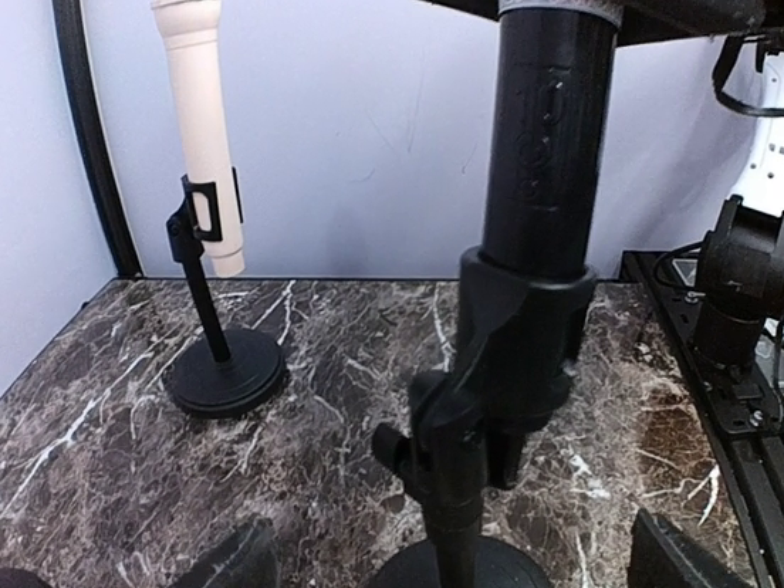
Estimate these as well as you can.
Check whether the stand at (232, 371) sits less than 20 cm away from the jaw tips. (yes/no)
No.
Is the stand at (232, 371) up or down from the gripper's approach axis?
Down.
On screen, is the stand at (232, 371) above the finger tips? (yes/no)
Yes.
